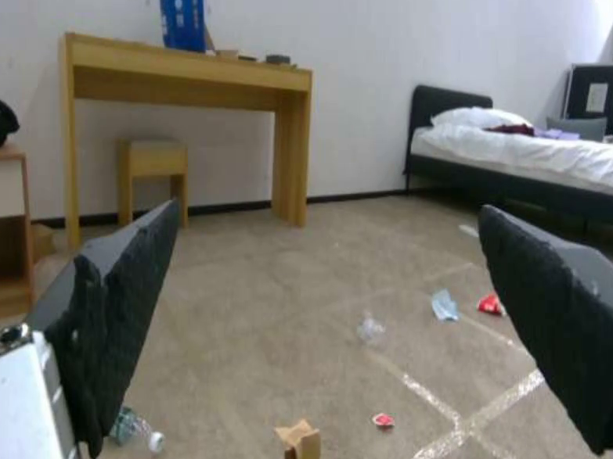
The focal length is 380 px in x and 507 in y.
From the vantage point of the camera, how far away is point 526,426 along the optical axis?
3.606 feet

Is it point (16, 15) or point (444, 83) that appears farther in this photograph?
point (444, 83)

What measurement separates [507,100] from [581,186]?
237.4 centimetres

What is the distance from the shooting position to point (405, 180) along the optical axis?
381.3 centimetres

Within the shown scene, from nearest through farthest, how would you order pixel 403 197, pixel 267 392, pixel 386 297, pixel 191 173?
pixel 267 392, pixel 386 297, pixel 191 173, pixel 403 197

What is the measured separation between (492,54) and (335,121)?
236.7cm

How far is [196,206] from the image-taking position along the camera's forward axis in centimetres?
259.9

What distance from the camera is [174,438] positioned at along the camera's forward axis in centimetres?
95.0

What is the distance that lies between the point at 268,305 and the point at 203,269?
43.8 cm

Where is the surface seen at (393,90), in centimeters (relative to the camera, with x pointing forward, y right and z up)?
(351.5, 79.8, 96.6)

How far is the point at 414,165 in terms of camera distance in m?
3.726

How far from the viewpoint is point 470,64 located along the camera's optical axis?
4156 mm

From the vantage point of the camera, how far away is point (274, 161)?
2780mm

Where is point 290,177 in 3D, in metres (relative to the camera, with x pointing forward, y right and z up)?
(2.630, -0.109, 0.270)

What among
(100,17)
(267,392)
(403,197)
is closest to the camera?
(267,392)

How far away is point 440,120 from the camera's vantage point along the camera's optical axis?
3684 mm

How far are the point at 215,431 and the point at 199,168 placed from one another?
1796 millimetres

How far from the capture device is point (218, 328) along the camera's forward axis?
1405 millimetres

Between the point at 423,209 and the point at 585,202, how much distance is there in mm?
1150

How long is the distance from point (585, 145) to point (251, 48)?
2350 millimetres

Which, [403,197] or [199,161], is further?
[403,197]

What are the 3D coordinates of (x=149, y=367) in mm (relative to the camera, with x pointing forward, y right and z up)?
(1168, -482, -315)

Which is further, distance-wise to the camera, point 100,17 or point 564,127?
point 564,127
